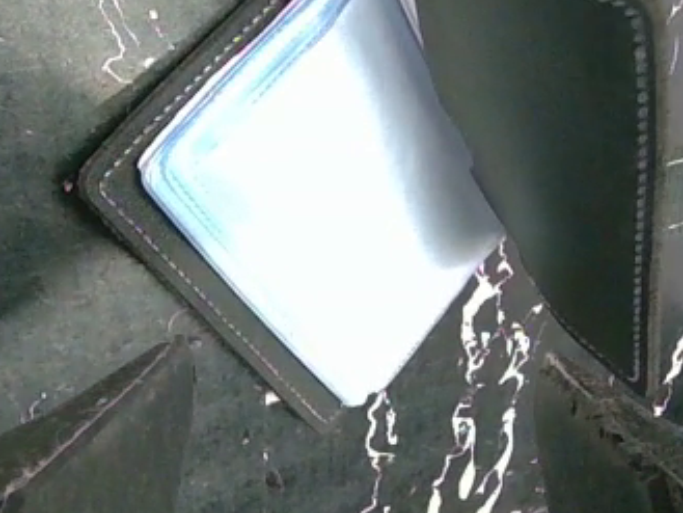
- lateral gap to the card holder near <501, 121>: Right 3.0 cm
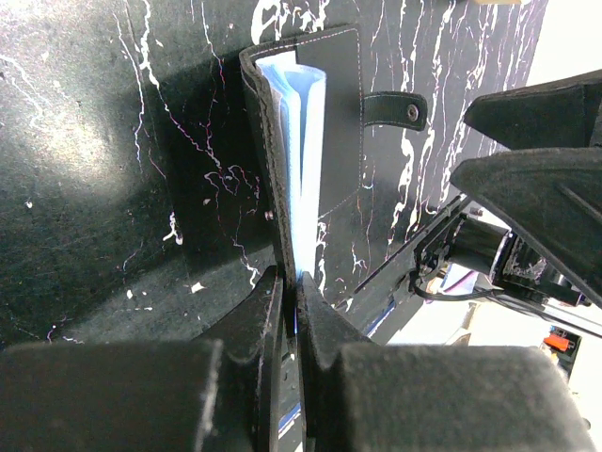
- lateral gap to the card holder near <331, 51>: Right 2.0 cm
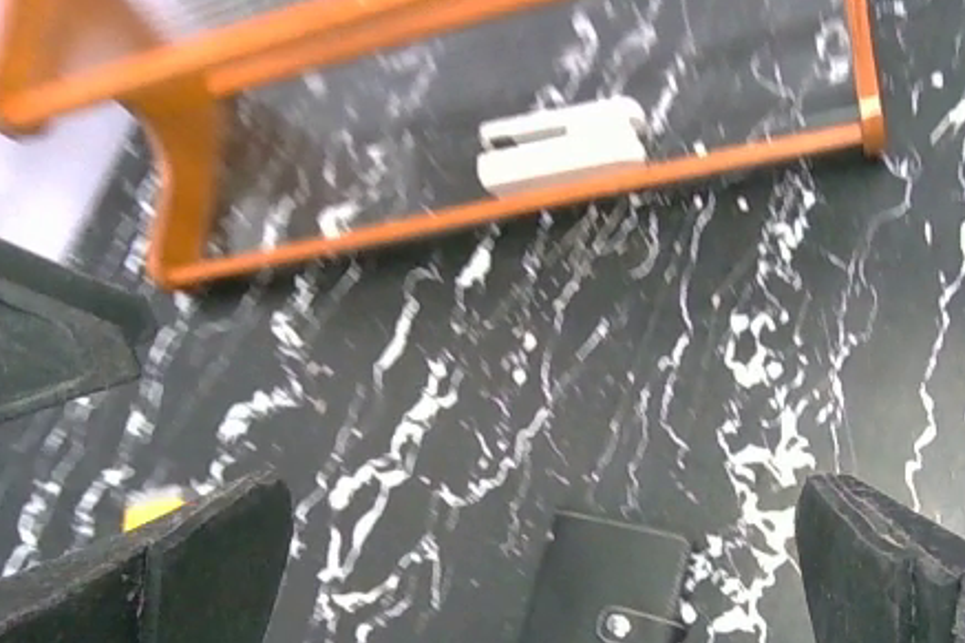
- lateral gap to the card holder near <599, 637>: Right 1.5 cm
